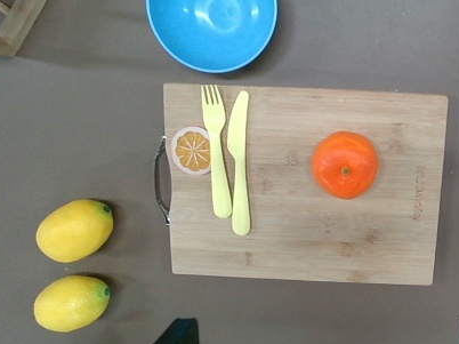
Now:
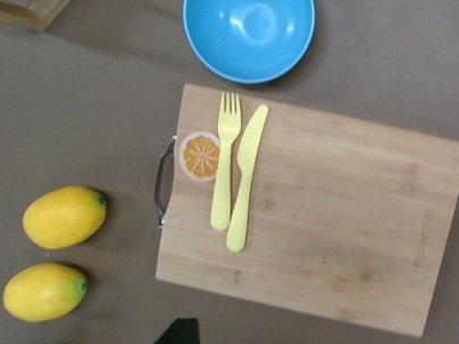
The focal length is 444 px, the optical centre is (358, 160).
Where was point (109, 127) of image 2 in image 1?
[99, 138]
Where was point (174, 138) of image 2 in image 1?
[163, 138]
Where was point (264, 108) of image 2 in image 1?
[244, 93]
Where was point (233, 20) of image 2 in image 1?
[198, 12]
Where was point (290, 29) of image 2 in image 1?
[255, 12]
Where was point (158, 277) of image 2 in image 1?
[174, 271]
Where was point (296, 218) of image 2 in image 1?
[294, 194]
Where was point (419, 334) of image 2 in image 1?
[429, 282]
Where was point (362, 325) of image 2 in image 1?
[374, 283]
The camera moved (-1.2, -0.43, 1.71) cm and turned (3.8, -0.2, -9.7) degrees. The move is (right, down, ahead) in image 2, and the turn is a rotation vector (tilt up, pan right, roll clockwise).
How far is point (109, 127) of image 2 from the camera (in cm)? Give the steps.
Same point in image 1: (99, 138)
Lens distortion: small
Corrected for the turn = (99, 138) rotated by (-3.8, 0.2, 9.7) degrees = (107, 124)
Disparity in y = 124 - 127 = -3 px, too small to triangulate
Depth by eye ~ 52.0 cm
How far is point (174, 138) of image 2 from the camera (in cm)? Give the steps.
Same point in image 1: (163, 138)
Lens distortion: small
Corrected for the turn = (163, 138) rotated by (-3.8, 0.2, 9.7) degrees = (169, 135)
Disparity in x = 169 - 174 = -5 px, too small to triangulate
Depth by eye ~ 51.3 cm
